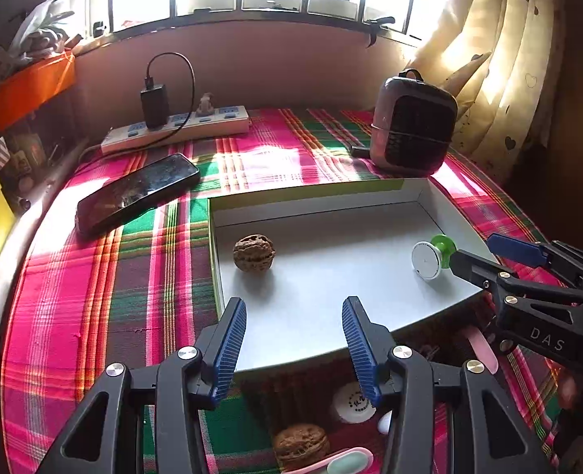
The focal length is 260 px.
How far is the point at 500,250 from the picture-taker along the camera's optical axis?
161mm

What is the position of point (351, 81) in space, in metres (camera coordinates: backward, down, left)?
(-0.513, -0.370, -0.142)

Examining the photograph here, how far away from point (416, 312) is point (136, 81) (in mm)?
611

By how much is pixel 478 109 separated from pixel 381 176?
1.967 feet

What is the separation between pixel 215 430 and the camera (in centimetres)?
11.8

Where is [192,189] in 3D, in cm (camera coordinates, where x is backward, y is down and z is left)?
(-27.3, -5.5, 11.3)

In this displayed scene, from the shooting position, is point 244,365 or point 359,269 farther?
point 359,269

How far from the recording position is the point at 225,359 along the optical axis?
80 millimetres

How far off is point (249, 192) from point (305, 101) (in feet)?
1.37

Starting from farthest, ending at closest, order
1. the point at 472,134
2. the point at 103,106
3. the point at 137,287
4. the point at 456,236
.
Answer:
the point at 472,134 > the point at 103,106 > the point at 456,236 > the point at 137,287

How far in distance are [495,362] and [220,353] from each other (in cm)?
19.2

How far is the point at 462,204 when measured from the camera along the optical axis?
30.1 centimetres

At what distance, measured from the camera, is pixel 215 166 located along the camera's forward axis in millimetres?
307

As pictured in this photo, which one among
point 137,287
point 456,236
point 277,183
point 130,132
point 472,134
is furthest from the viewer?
point 472,134

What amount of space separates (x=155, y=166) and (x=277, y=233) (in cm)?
19.3

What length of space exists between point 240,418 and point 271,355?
4.8cm

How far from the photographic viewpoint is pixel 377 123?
0.29 m

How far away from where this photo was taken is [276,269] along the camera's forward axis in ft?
0.67

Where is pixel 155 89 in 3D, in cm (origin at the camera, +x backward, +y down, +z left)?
(-30.7, -23.1, 21.3)

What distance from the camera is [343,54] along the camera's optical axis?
1.522 ft

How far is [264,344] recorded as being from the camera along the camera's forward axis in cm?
16.0

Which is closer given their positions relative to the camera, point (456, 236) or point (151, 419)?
point (151, 419)

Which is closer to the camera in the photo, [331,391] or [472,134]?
[331,391]
